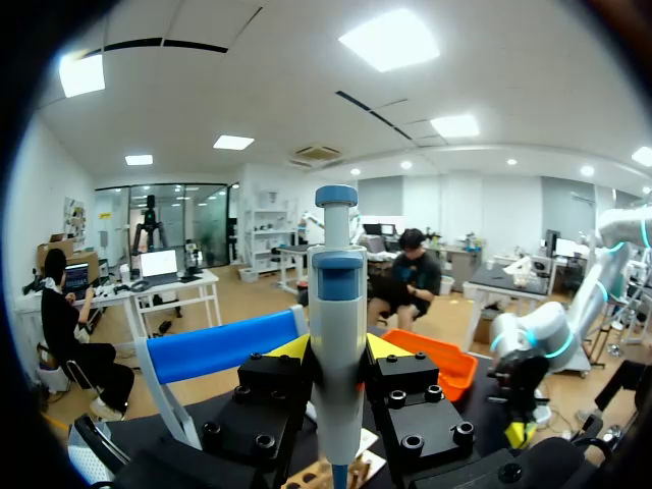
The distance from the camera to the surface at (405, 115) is 229.7 centimeters.
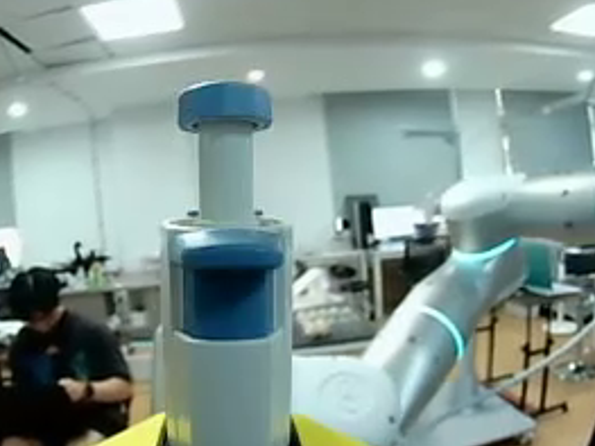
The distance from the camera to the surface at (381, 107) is 566.8 centimeters.
